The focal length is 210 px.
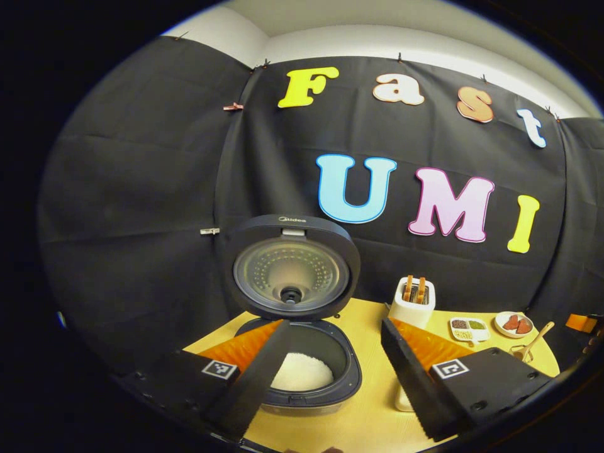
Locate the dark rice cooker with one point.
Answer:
[317,387]

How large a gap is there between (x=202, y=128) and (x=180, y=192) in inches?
14.18

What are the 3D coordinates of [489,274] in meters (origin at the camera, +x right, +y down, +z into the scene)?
(0.796, 0.237, 0.562)

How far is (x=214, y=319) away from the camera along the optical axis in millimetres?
949

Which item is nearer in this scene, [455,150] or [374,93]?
[455,150]

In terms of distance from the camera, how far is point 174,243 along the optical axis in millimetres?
761

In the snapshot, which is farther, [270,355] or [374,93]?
[374,93]

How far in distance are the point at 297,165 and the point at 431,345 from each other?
0.878m

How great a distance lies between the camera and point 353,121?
29.28 inches

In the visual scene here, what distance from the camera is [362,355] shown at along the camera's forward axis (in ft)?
1.391

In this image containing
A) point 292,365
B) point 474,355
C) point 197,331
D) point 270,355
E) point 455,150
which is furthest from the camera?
point 197,331

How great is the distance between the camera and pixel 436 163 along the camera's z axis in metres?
0.631

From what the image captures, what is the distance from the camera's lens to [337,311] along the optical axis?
0.370 m

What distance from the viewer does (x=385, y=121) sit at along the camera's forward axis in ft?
2.273

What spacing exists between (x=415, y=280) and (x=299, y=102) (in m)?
1.013

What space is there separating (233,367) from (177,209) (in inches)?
34.47

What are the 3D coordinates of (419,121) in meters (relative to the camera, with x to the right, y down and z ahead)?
(0.471, -0.515, 0.632)

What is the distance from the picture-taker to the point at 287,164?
0.879 m
